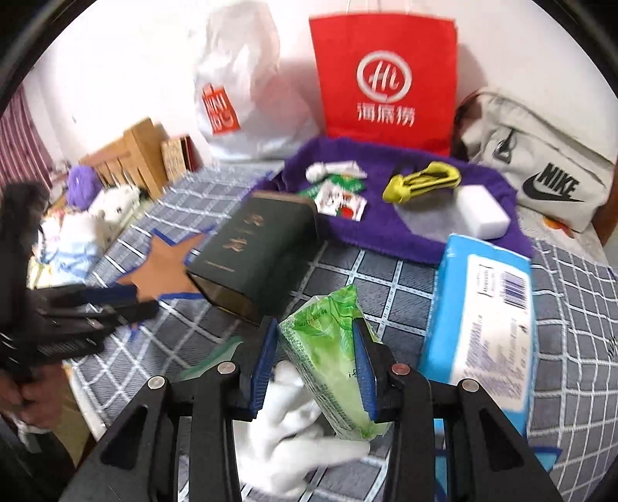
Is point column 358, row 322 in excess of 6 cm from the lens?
Yes
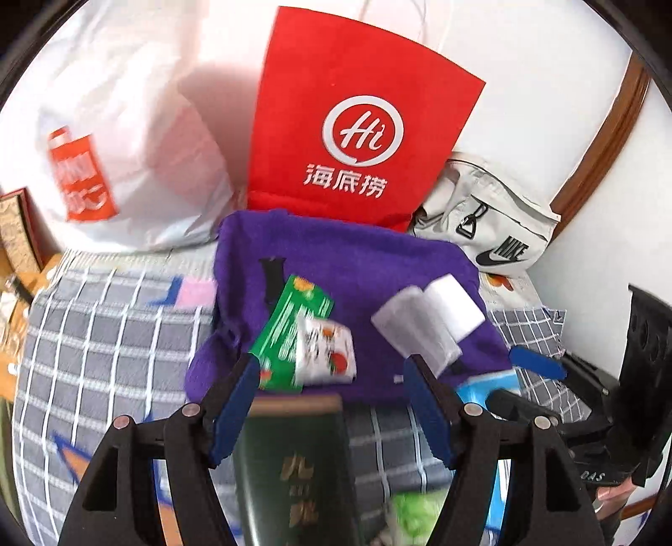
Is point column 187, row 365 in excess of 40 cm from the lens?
No
